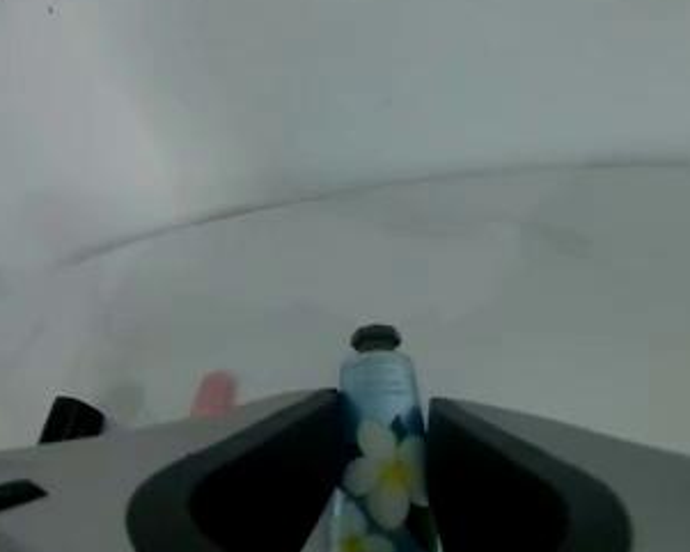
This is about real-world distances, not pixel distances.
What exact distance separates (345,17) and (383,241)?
0.117 metres

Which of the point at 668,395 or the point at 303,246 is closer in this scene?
the point at 668,395

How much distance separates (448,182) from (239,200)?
0.142 m

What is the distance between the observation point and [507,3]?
0.401ft

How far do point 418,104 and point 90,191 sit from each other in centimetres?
27.0

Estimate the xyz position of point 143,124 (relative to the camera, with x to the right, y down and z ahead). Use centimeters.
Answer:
(-14.0, -9.7, 20.6)

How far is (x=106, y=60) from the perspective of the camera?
0.177 meters

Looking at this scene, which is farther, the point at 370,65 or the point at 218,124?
the point at 218,124

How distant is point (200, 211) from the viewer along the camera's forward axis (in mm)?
246

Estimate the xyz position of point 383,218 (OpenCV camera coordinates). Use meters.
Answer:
(0.021, -0.031, 0.182)

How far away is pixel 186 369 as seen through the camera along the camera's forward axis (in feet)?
0.507

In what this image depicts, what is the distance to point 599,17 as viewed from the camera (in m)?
0.113

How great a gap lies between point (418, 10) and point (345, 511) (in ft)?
0.679

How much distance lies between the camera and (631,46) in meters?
0.117

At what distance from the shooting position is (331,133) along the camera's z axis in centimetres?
19.0

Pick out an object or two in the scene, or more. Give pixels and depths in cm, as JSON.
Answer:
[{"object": "small blue flowered tube", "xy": [386, 539], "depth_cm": 8.8}]

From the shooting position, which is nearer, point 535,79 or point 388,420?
point 388,420

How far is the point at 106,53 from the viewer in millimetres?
174
